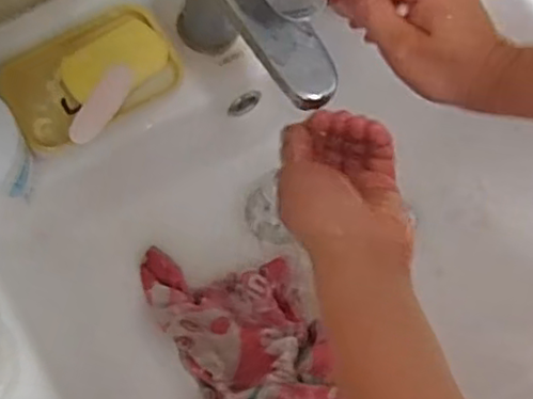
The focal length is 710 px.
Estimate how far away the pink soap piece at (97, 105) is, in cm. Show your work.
Endpoints: (127, 66), (74, 143)
True span ~ 7.0 cm
Span in the image = sqrt((127 - 74)**2 + (143 - 66)**2) = 93 px
Depth = focal length * true span / span in the image = 710 * 7.0 / 93 = 53.4 cm
